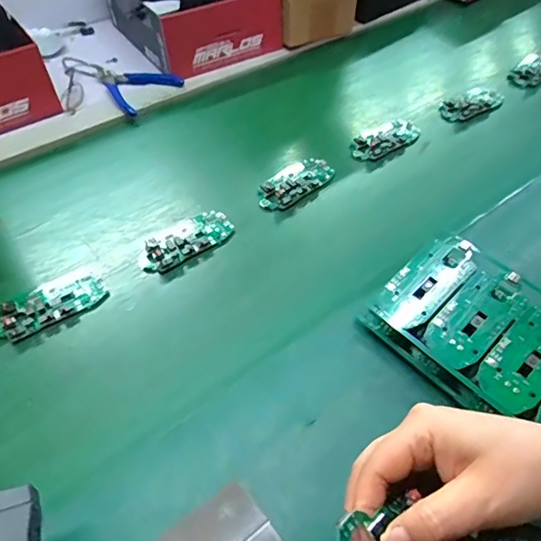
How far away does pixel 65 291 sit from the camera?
0.46 m

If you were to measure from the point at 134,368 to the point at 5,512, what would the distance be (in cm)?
16.3

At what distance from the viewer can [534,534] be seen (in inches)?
10.22

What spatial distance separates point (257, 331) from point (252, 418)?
9.3cm

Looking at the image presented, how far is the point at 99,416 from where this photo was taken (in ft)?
1.30

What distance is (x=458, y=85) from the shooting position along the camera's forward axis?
79.5 cm

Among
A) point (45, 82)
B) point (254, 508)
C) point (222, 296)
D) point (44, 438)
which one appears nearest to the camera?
point (254, 508)

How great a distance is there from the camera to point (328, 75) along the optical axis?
2.933 feet

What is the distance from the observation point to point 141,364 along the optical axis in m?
0.42

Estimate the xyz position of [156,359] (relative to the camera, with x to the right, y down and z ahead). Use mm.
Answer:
(-97, 77, 428)

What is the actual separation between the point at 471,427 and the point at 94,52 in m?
0.75

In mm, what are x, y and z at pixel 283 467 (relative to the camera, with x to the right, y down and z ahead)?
(9, 139, 351)

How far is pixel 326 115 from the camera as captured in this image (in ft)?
3.18

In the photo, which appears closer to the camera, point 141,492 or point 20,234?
point 141,492

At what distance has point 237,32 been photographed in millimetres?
686

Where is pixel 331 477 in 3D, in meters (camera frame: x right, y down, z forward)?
(0.043, 0.144, 0.344)

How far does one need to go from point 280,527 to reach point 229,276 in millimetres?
242

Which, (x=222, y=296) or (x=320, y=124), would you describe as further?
(x=320, y=124)

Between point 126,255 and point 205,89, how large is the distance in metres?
0.34

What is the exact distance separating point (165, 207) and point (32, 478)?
0.29m

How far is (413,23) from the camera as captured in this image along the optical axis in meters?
0.78

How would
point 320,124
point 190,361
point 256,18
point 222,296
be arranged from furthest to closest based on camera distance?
point 320,124
point 256,18
point 222,296
point 190,361

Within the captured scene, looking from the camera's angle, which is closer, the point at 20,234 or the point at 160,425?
the point at 160,425
